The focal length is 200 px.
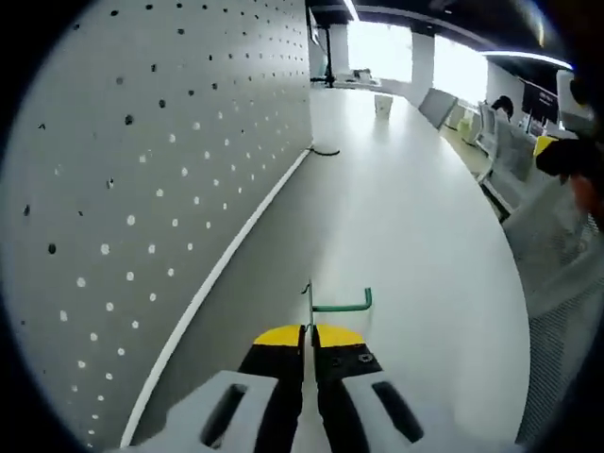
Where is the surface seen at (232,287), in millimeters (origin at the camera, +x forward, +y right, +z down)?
(166, -65, 51)

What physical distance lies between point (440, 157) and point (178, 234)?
19.47 inches

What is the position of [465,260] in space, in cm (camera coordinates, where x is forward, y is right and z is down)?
(16.8, 17.9, 3.3)

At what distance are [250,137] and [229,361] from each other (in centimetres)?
20.1

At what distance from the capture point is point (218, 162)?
5.78 inches

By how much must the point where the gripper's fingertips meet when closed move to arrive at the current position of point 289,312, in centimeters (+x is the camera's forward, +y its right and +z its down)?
(2.4, -1.0, 1.5)

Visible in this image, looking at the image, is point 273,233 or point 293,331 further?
point 273,233

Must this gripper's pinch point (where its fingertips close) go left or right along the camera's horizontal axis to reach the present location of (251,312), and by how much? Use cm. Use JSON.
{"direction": "left", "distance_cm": 4.1}

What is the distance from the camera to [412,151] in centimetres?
37.1

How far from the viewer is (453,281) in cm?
15.3

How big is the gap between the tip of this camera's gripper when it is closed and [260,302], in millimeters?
48

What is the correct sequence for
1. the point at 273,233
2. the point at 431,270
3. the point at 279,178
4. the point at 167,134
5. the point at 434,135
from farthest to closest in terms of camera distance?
the point at 434,135, the point at 279,178, the point at 273,233, the point at 431,270, the point at 167,134

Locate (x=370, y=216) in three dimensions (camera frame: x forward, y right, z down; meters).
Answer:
(0.224, 0.076, -0.016)

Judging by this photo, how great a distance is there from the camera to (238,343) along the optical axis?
0.130 metres

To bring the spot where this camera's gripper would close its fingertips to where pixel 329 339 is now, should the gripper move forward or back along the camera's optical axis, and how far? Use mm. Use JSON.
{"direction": "back", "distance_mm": 40}

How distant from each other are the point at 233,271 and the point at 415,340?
17.1 centimetres

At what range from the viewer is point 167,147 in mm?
95

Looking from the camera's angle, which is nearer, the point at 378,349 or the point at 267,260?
the point at 378,349

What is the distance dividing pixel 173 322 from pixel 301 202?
0.638 ft

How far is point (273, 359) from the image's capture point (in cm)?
6.7

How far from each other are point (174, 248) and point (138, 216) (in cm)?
4.0

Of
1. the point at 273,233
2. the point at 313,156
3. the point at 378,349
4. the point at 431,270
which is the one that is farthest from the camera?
the point at 313,156

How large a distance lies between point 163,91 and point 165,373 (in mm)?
206

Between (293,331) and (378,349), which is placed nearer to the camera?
(293,331)

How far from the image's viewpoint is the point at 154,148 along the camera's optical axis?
0.282ft

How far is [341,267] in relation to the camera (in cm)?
17.7

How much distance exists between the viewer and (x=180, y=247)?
126 millimetres
